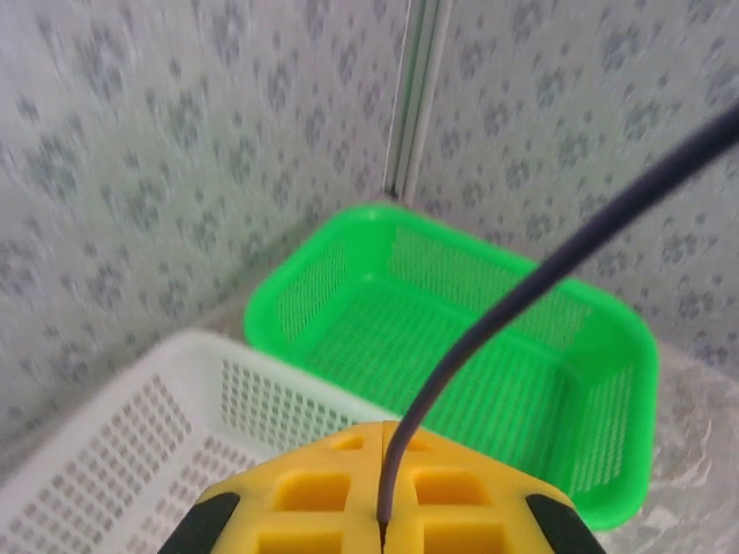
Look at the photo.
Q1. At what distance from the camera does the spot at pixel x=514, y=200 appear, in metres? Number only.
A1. 0.691

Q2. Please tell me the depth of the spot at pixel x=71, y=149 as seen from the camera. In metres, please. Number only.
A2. 0.344

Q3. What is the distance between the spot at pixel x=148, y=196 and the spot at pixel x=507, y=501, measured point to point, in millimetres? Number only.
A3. 439

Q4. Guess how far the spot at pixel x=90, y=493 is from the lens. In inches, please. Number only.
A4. 13.3

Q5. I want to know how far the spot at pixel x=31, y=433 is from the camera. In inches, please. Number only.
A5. 17.4

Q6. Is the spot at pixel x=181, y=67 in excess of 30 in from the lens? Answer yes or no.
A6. no

